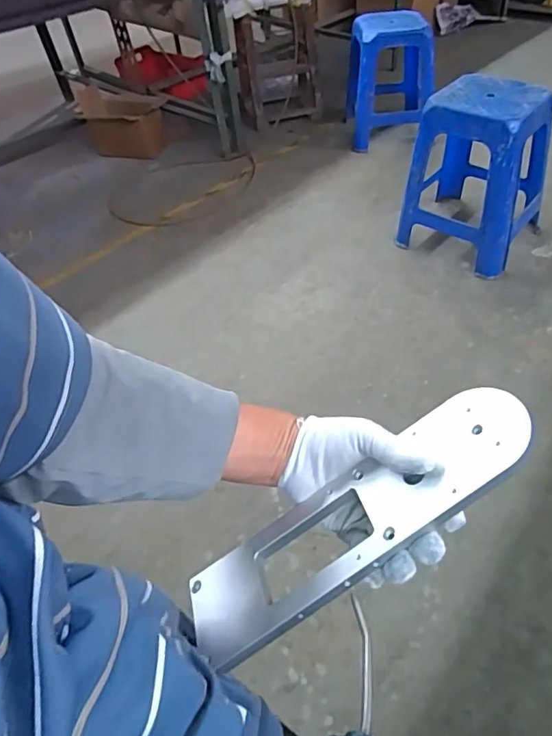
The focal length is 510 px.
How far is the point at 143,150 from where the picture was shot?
188.5 cm

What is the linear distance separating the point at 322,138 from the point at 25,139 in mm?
1102

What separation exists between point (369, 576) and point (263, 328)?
3.252 ft

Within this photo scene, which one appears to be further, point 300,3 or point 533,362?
point 300,3

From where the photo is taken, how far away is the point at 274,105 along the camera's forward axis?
80.99 inches

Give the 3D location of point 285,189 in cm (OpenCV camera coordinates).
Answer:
(3.7, -64.2, 176.7)

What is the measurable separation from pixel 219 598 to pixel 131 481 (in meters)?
0.139

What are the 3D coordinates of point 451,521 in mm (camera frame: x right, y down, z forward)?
(129, 112, 369)

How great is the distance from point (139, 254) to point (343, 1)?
66.16 inches

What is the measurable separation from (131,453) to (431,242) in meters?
1.218

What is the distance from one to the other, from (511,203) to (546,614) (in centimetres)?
87.1

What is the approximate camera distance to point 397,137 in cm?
175.5

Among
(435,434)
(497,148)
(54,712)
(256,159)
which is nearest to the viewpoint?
(54,712)

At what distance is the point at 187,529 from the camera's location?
3.308 ft

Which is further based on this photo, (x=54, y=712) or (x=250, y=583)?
(x=250, y=583)

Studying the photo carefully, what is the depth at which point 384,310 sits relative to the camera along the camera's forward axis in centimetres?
128.4

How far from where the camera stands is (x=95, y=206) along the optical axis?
1.775 m

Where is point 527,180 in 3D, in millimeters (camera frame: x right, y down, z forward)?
(654, -488, 1221)

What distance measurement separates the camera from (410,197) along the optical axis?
1.332 meters

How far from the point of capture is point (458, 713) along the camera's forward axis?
30.35 inches

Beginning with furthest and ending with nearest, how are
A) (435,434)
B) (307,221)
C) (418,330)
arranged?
(307,221) → (418,330) → (435,434)

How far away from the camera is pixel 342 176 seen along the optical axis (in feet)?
5.653
